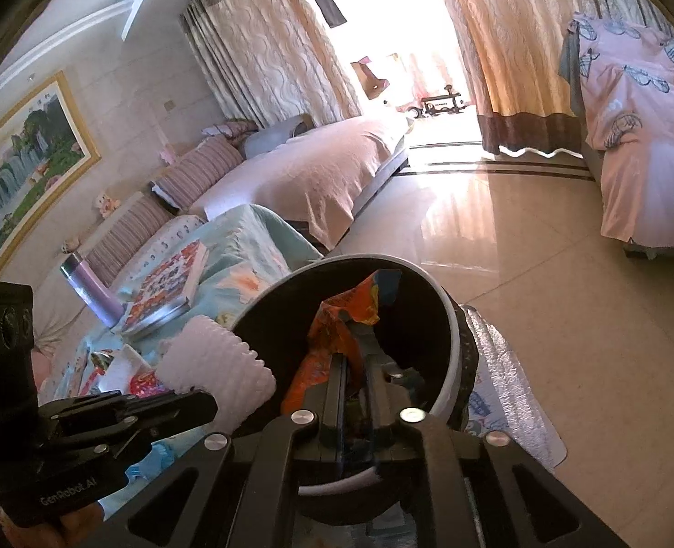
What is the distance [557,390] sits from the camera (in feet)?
1.45

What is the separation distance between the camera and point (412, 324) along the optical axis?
221 mm

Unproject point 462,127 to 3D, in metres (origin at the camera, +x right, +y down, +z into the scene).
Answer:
(1.047, -1.270, 2.001)

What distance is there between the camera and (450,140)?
5.936 feet

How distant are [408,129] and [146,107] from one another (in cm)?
223.4

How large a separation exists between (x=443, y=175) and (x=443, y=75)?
191.2 cm

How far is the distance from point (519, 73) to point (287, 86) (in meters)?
1.64

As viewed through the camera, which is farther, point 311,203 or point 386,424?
point 311,203

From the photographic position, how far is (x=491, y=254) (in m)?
0.85

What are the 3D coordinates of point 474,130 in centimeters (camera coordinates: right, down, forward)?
(107.3, -115.6, 184.1)

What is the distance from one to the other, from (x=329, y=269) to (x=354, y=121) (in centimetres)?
152.2

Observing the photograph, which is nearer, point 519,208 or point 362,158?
point 519,208

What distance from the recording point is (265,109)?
6.926 feet

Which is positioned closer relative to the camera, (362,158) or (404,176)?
(362,158)

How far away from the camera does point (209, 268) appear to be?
0.43 m

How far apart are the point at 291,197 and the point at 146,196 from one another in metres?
1.57

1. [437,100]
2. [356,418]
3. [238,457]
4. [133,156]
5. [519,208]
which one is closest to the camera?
[238,457]

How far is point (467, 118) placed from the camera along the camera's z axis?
2159 mm

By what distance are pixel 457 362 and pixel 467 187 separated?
132.5 centimetres

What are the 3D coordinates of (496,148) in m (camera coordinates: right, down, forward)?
(0.929, -0.759, 1.360)

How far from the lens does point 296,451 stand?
6.5 cm

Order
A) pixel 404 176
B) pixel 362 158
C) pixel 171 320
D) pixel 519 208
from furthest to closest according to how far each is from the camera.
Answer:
pixel 404 176 → pixel 362 158 → pixel 519 208 → pixel 171 320

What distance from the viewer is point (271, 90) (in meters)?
1.93
